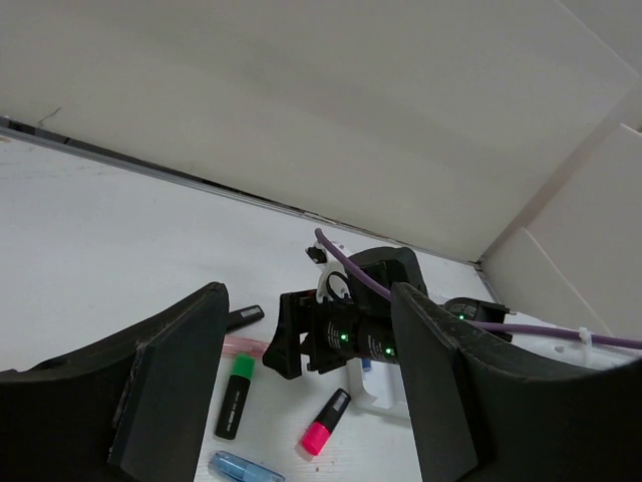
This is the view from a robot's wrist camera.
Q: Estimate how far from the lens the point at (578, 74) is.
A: Around 0.778 m.
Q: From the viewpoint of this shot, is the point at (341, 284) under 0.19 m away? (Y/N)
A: N.
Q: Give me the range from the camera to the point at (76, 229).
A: That's 0.547 m.
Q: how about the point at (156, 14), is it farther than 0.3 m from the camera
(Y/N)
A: Y.
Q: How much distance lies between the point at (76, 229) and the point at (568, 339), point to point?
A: Close to 0.605 m.
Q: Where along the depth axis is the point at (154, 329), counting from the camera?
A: 0.096 m or so.
